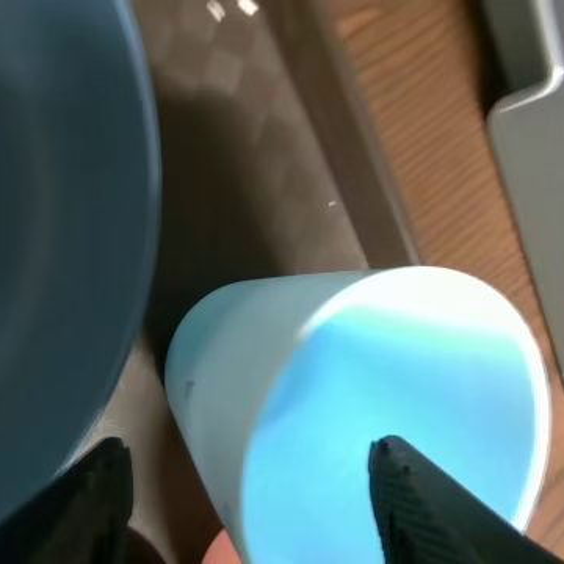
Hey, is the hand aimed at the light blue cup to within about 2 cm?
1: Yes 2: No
2: No
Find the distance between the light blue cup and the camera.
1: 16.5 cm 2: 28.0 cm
1: 16.5 cm
